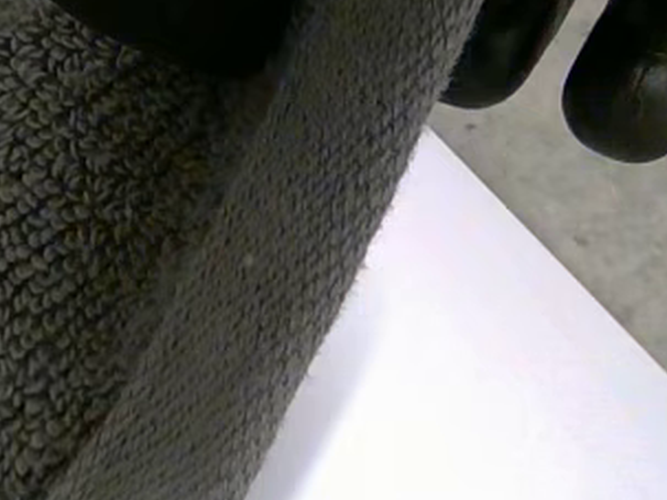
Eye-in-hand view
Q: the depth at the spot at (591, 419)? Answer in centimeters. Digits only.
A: 40.5
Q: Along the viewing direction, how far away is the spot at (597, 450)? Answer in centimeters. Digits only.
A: 38.7
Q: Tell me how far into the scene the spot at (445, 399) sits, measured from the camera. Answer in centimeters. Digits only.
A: 32.3
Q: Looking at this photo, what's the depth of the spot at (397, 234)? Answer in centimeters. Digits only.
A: 38.9
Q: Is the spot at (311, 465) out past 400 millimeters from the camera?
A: No
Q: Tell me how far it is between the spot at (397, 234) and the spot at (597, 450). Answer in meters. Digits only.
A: 0.129
